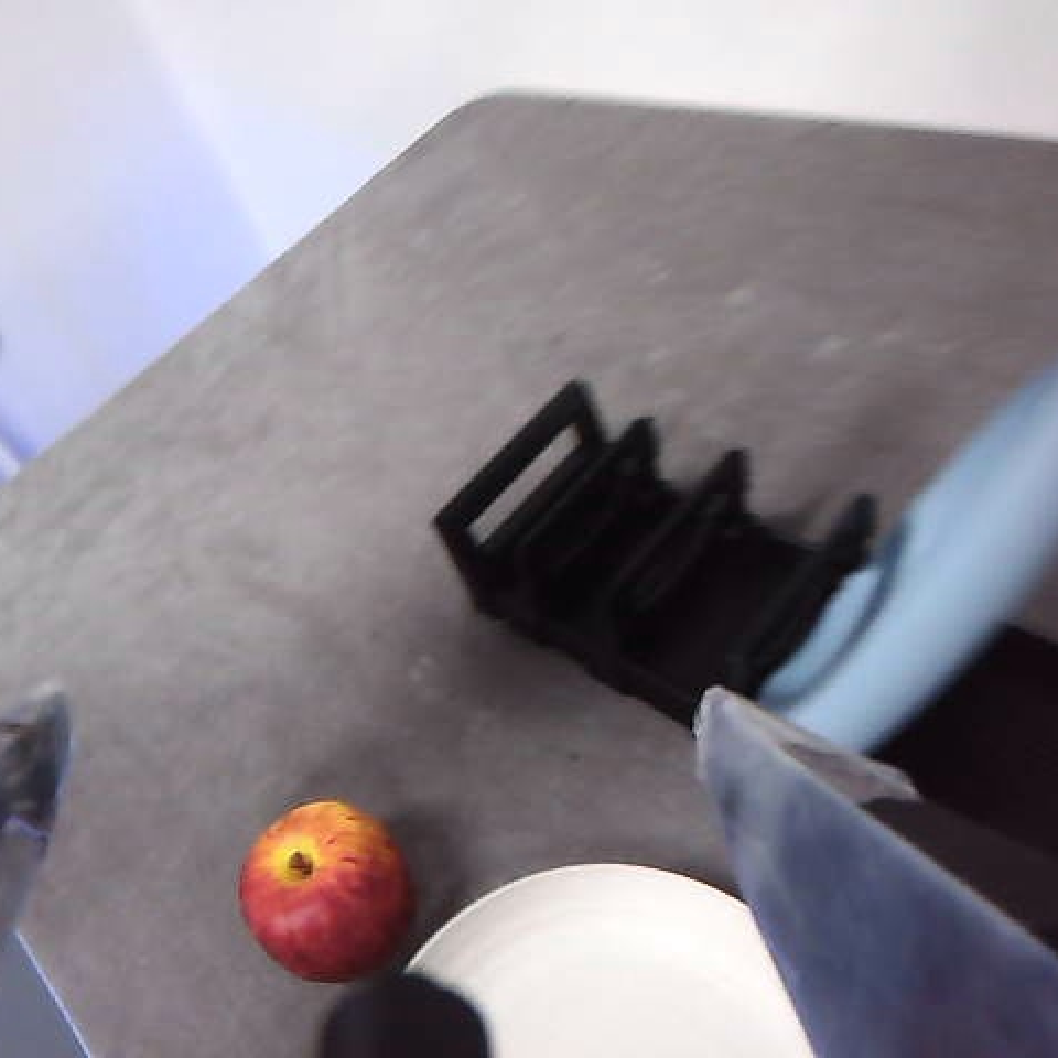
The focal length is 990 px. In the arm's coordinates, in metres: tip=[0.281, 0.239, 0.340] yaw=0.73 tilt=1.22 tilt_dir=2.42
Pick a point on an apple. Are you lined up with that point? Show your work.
Apple: at (320, 887)
Going straight down, the gripper lands: below the picture
Offset right in the picture ≈ -0.110 m
Offset up in the picture ≈ 0.124 m
Picture right, in the arm's axes = (cos(yaw), sin(yaw)) = (cos(0.73), sin(0.73)) = (0.745, 0.667)
Picture up, in the arm's axes = (-sin(yaw), cos(yaw)) = (-0.667, 0.745)
Move = offset right × picture right + offset up × picture up = -0.110 × (0.745, 0.667) + 0.124 × (-0.667, 0.745) = (-0.165, 0.019) m
Target = tip + move = (0.281, 0.239) + (-0.165, 0.019) = (0.116, 0.258) m
Length of the move = √((-0.165)² + 0.019²) = 0.166 m
Lined up (within 0.02 m)? 0.166 ≥ 0.02, so no
